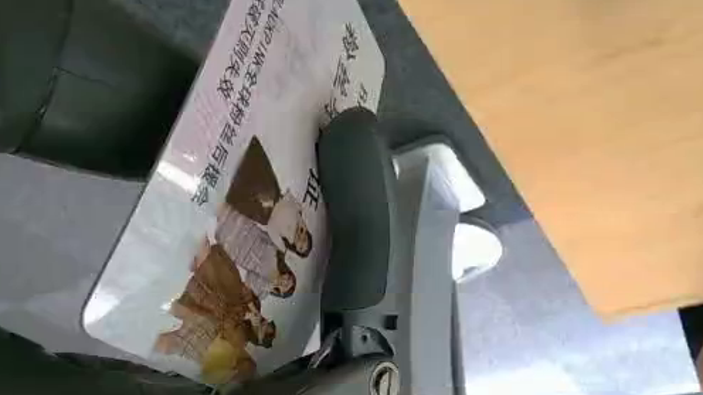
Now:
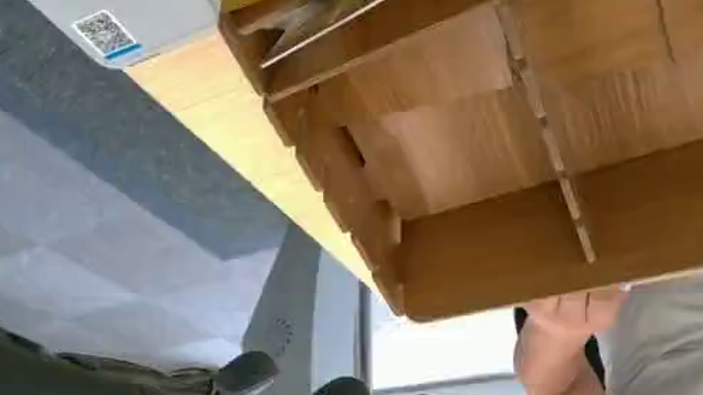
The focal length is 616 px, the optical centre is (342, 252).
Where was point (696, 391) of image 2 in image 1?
out of view
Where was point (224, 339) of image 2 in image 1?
hidden
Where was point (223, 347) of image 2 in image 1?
hidden
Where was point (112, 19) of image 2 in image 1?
out of view
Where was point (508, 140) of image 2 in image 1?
out of view
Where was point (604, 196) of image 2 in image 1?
out of view
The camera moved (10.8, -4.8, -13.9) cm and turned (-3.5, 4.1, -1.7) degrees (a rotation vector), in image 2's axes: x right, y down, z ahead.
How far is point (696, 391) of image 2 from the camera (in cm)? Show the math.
In image 1: out of view, so can't triangulate
Depth by eye ~ 74.6 cm
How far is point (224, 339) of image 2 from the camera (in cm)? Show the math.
In image 1: hidden, so can't triangulate
Depth by eye ~ 275.9 cm
